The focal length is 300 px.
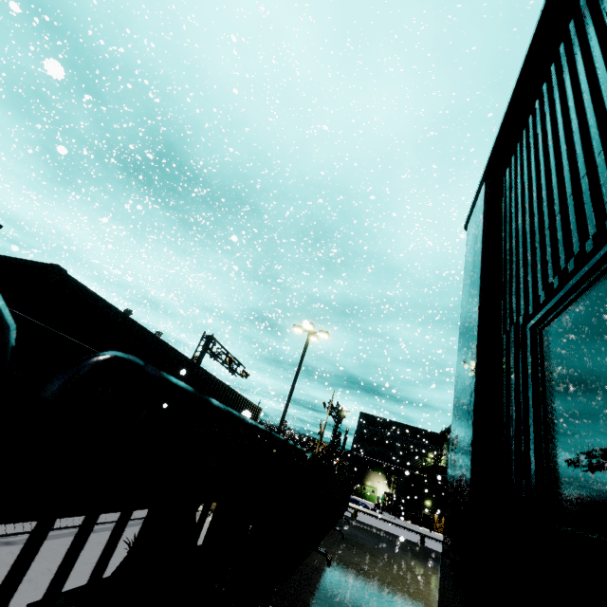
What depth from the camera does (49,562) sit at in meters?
4.72

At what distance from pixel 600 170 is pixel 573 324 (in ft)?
3.23

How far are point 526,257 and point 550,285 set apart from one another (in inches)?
26.4

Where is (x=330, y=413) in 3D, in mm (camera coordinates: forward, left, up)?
(33156, -2953, -12071)

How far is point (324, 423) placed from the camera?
20.7 metres

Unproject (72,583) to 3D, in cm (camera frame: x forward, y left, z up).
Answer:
(440, 335, -407)

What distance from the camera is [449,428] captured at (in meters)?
47.3

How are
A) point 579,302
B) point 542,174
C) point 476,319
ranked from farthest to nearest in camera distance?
point 476,319 → point 542,174 → point 579,302

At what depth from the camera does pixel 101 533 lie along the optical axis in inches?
248

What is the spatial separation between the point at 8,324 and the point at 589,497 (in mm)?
2503

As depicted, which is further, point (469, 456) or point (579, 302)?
point (469, 456)

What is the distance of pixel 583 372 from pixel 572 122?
6.27ft

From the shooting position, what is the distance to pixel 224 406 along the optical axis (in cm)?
93

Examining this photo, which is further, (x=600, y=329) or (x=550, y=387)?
(x=550, y=387)

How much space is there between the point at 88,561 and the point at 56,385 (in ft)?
23.3

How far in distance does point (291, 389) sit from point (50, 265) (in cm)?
1433

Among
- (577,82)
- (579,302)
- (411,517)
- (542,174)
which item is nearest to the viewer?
(579,302)

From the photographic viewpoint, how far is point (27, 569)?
0.46m

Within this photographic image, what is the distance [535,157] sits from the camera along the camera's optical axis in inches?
119

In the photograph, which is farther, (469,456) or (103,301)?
(103,301)

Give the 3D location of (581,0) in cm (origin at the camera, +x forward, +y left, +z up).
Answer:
(258, -237, 258)

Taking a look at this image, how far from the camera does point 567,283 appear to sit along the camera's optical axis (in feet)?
6.81

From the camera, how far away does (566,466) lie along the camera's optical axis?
1.88 meters
